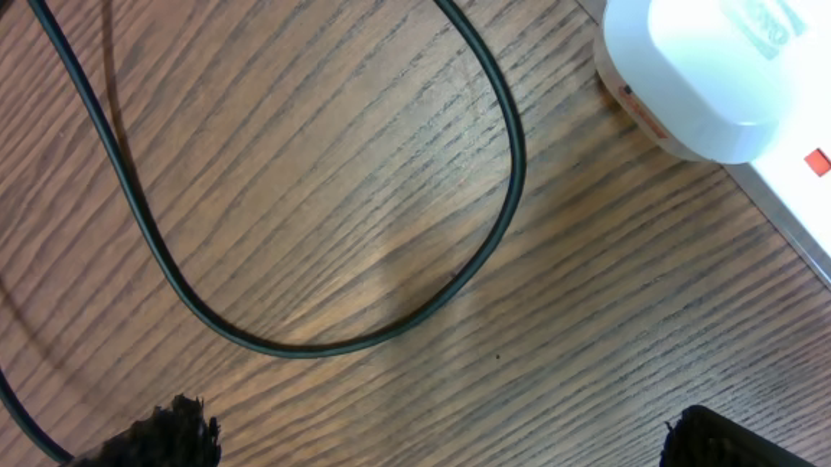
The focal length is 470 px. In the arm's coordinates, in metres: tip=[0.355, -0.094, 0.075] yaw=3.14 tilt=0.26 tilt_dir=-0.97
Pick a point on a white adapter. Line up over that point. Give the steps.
White adapter: at (765, 85)
Spot straight below the gripper: (485, 302)
Gap right in the picture ≈ 0.061 m
Gap up in the picture ≈ 0.068 m
Picture right, in the arm's axes = (cos(yaw), sin(yaw)) = (cos(3.14), sin(3.14)) = (-1.000, 0.002)
Picture up, in the arm's axes = (-sin(yaw), cos(yaw)) = (-0.002, -1.000)
Move = gap right * picture right + gap up * picture up = 0.061 * (-1.000, 0.002) + 0.068 * (-0.002, -1.000) = (-0.061, -0.068) m
New position = tip + move = (0.355, -0.094) + (-0.061, -0.068) = (0.294, -0.162) m
Length of the move = sqrt((-0.061)^2 + (-0.068)^2) = 0.091 m
Lined up before moving (within 0.02 m)? 0.091 >= 0.02, so no
